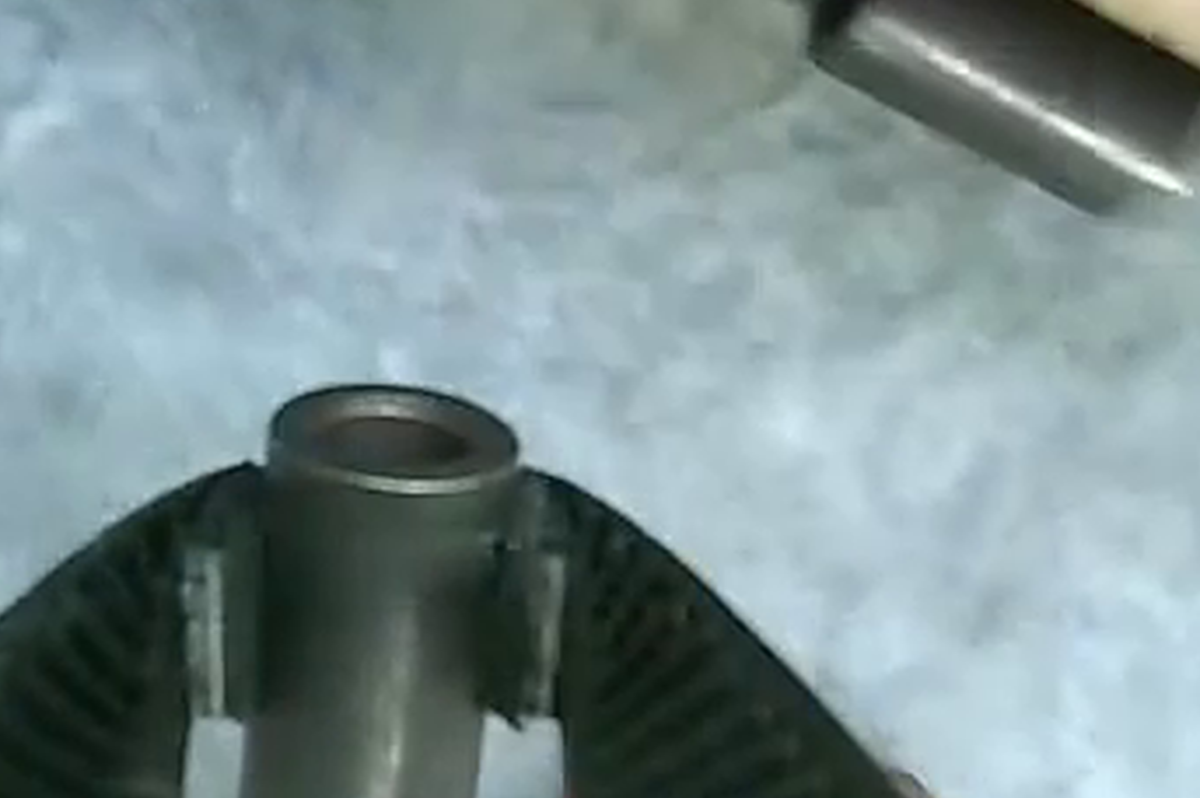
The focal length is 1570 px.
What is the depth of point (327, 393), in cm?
12.1
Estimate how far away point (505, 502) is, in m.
0.113
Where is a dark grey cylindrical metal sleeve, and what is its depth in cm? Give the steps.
Position in the image: (365, 743)
Edge pixels: (264, 638), (483, 665)
Apparent size = sqrt((483 - 264)^2 + (665 - 638)^2) = 221 px
Actual size ≈ 1.6 cm
Distance = focal length * actual size / apparent size = 1570 * 1.6 / 221 = 11.4 cm
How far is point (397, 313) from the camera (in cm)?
16.5
